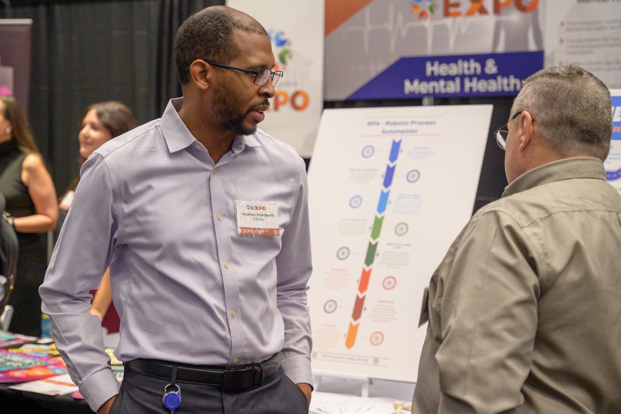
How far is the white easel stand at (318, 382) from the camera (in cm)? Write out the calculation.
Endpoints: (312, 377), (369, 386)
Actual span ≈ 25.4 cm
Span in the image = sqrt((369 - 312)^2 + (386 - 377)^2) = 58 px
Focal length ≈ 620 px
Distance from the camera = focal length * actual span / span in the image = 620 * 25.4 / 58 = 271.5 cm
